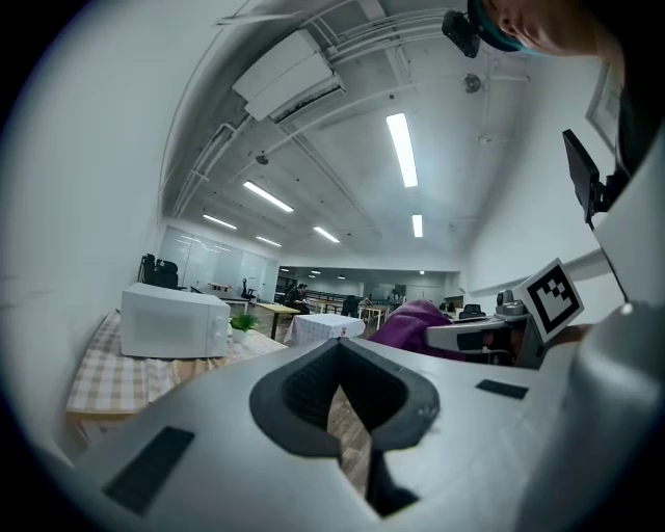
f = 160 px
1. Depth to pixel (384,150), please. Use m.
2.18 m.
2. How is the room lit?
It is lit by long, bright white light fixtures on the ceiling.
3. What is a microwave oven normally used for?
It is normally used for heating or cooking food.
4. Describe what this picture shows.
A wide fisheye view of a large indoor room with tables, a white box-shaped appliance on a checkered cloth, purple fabric, a black-and-white square marker and part of a person's face at the top right.
5. Compute the norm of the vector from pixel (292,272) to the purple cloth at (407,325). Use m.
6.58 m.
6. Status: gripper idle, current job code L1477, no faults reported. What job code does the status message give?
The job code is L1477.
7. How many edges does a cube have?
Twelve edges
